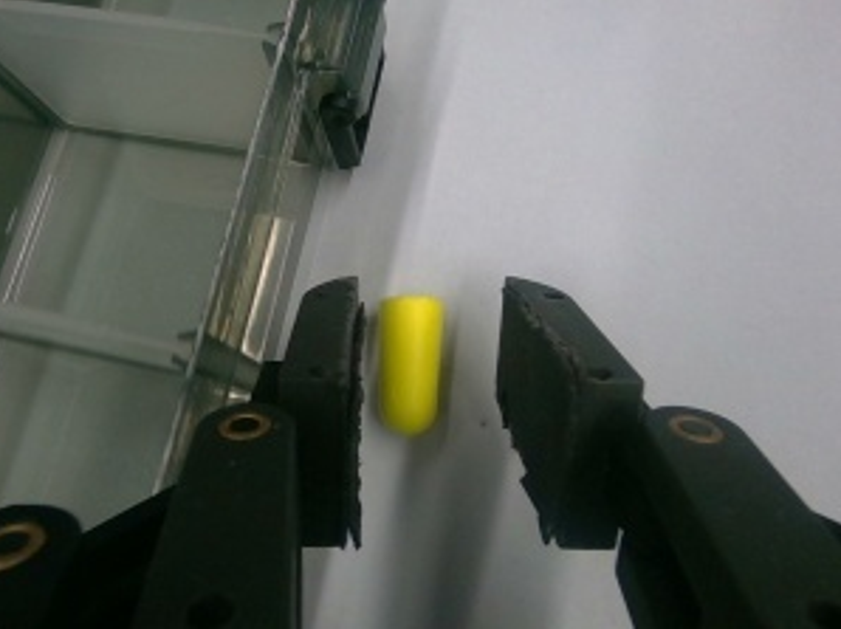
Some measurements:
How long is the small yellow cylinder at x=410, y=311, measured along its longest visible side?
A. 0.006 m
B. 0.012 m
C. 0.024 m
C
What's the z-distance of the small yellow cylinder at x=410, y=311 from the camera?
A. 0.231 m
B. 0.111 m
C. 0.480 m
B
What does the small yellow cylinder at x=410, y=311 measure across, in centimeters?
1.1 cm
